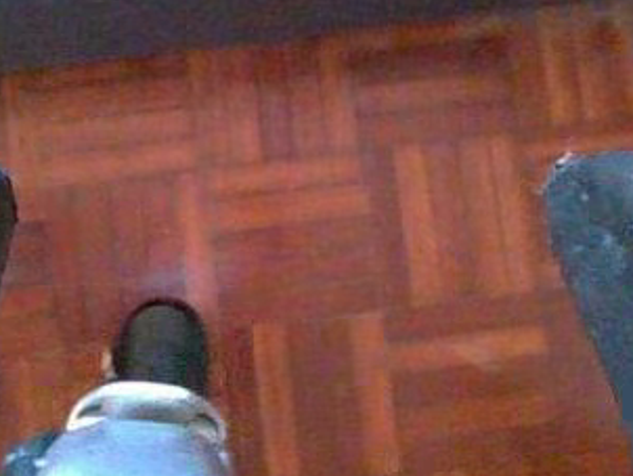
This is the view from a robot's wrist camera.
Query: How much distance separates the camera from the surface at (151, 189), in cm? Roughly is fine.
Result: 66 centimeters
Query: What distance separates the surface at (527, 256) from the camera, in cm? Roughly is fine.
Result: 71 centimeters
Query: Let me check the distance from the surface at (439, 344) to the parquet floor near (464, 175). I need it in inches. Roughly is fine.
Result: 5 inches
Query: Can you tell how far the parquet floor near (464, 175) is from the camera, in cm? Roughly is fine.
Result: 70 centimeters
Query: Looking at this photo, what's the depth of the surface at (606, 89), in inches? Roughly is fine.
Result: 28 inches
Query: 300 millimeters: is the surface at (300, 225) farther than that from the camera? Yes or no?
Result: yes
